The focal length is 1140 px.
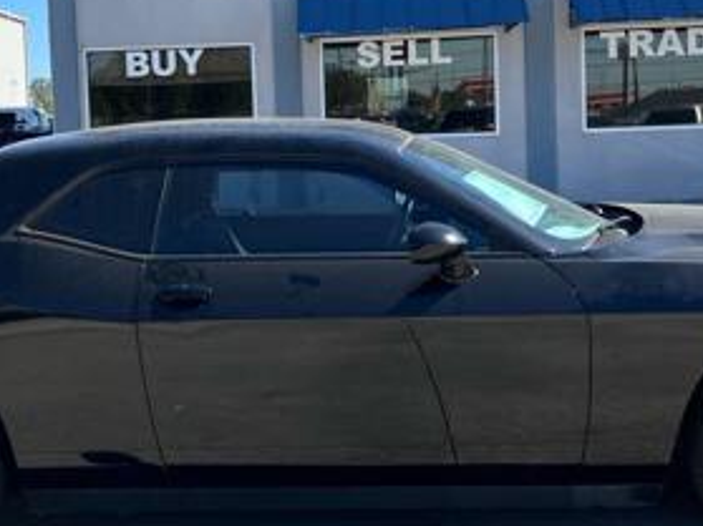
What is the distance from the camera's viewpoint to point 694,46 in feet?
49.2

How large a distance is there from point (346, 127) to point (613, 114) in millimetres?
11506

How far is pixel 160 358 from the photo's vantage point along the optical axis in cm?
384

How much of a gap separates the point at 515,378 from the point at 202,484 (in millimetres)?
1123

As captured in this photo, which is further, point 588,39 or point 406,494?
point 588,39

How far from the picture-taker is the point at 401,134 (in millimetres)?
4564

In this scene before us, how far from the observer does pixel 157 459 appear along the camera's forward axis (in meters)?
3.93

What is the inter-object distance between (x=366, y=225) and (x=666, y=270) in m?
1.02

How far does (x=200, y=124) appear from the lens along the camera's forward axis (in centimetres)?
431

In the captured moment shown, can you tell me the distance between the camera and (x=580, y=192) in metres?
15.3

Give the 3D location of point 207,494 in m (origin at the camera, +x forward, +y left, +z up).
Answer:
(3.96, 0.50, -0.79)

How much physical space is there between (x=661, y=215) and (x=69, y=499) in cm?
260

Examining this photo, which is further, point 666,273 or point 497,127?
point 497,127

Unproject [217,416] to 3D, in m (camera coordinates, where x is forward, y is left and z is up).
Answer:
(3.86, 0.45, -0.51)

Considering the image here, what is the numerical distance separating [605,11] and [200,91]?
5.39 metres

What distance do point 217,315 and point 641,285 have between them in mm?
1416

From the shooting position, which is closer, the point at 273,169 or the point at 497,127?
the point at 273,169

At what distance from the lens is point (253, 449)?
12.8 feet

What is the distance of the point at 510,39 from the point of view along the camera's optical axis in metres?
15.0

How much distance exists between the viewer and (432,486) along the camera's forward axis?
3.92 meters

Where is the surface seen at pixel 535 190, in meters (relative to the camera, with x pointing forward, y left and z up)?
(4.60, -0.73, 0.30)
